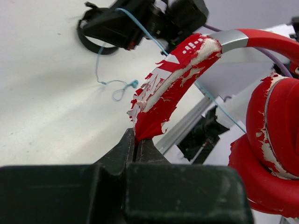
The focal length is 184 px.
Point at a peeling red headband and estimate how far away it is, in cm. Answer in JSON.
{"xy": [159, 105], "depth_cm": 10.7}
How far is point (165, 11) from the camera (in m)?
0.356
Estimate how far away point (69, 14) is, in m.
0.652
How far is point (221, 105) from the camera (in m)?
0.546
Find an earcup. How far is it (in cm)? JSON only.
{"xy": [273, 135], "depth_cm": 14.1}
